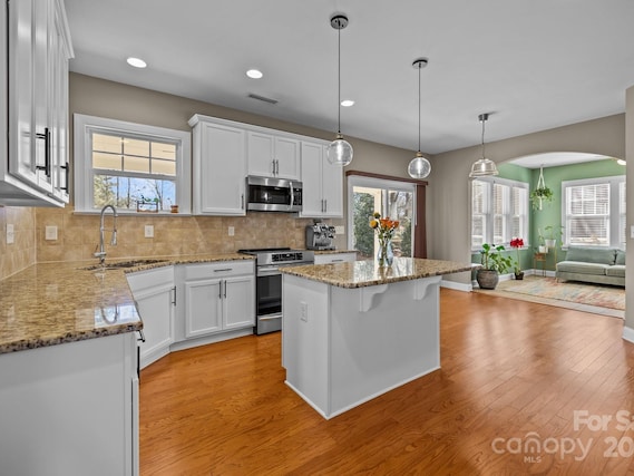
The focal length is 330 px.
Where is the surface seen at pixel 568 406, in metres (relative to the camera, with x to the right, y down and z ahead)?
(1.71, 1.14, 2.13)

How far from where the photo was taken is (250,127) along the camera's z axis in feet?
12.8

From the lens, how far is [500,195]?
7362 mm

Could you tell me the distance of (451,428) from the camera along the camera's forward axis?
6.35ft

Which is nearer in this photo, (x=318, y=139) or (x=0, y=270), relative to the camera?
(x=0, y=270)

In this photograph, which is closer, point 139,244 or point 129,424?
point 129,424

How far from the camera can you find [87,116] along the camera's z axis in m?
3.24

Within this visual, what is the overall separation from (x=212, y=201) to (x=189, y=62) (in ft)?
4.47

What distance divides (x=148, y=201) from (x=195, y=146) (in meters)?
0.79

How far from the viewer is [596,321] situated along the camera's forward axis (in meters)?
4.00

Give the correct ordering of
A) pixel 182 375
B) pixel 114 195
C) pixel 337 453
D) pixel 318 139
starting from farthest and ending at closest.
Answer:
pixel 318 139, pixel 114 195, pixel 182 375, pixel 337 453

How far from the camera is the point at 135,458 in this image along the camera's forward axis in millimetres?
1187

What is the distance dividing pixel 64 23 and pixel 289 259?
2.69 m

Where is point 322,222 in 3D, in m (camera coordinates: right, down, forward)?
(0.09, -0.24, 4.97)

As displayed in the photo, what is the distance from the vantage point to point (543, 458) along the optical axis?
1678mm

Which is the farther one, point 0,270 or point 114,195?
point 114,195

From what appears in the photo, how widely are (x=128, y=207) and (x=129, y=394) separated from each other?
2889mm

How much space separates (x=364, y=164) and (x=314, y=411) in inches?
165

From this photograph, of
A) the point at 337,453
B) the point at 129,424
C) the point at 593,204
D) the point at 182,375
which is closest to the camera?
the point at 129,424

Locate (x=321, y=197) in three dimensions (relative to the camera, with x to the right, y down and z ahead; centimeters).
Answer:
(7, -56, 458)

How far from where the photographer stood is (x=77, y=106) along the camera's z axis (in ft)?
10.7

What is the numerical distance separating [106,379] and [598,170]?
933cm

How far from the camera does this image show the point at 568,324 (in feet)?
12.7
